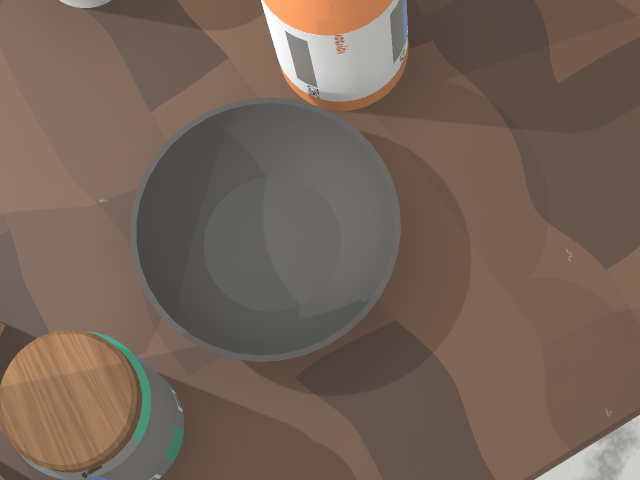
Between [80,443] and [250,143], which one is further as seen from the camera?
[250,143]

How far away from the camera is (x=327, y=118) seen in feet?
2.363

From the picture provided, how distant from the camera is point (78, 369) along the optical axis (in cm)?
62.4

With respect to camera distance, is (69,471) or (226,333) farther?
(226,333)

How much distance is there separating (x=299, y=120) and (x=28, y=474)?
0.218 metres

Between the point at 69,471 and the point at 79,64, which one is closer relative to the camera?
the point at 69,471

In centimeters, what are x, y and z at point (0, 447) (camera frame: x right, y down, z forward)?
(-15.7, 10.2, 73.3)

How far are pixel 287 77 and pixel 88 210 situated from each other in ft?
0.399

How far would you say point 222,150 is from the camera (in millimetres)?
741

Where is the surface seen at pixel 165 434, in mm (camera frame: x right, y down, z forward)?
(-70, 89, 678)

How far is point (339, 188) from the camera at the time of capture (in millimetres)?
741

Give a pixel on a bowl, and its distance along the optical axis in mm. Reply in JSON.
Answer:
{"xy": [265, 229], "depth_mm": 745}

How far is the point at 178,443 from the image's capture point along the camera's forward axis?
0.713m

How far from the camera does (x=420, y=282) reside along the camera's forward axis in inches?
29.01

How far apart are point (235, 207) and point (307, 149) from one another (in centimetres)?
4.7

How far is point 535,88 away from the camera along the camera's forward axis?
756 millimetres

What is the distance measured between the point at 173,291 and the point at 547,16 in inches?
9.36

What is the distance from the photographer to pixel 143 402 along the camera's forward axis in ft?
2.087
